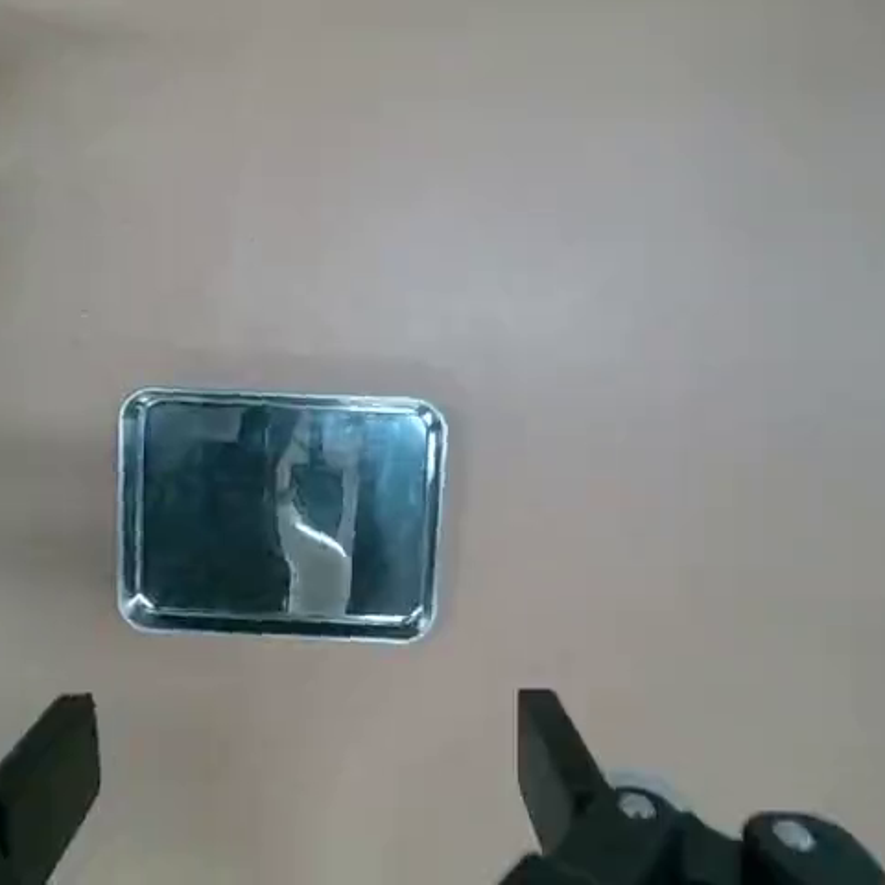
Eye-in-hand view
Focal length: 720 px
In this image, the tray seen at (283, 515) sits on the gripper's left.
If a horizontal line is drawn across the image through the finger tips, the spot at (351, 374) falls above it.
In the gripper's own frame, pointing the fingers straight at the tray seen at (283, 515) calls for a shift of 2.0 in left and 2.1 in down.
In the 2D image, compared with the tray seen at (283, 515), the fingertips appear lower.
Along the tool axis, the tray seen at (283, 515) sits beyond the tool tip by 17.1 in.
